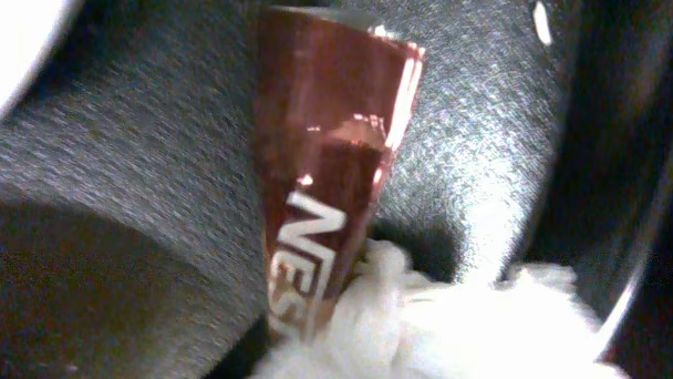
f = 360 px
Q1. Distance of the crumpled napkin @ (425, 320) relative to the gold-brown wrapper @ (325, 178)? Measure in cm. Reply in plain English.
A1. Straight line: 3.7 centimeters.

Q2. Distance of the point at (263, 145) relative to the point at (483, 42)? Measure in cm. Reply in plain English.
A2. Straight line: 5.1 centimeters.

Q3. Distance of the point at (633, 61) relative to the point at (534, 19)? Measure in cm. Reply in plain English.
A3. Straight line: 2.3 centimeters.

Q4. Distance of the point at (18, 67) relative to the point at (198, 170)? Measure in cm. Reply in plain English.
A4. Straight line: 3.7 centimeters.

